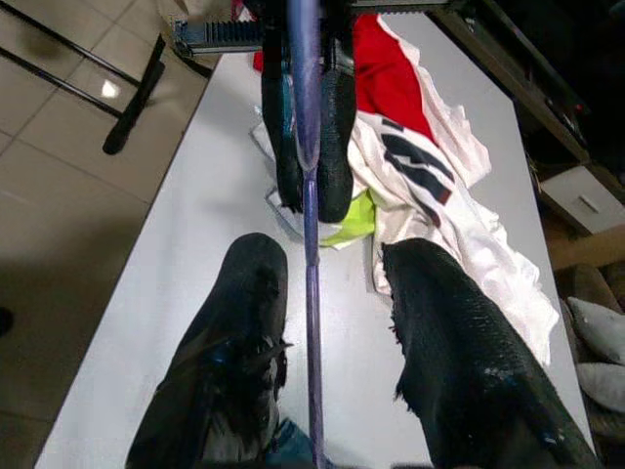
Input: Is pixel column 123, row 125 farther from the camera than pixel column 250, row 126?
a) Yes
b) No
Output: a
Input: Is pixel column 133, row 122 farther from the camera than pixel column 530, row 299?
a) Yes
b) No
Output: a
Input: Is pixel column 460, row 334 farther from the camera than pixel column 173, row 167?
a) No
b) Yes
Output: a
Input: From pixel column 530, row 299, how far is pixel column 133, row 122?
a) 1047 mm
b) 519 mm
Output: a
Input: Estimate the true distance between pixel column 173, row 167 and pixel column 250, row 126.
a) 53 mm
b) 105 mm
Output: b
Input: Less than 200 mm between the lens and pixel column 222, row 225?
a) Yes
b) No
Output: b
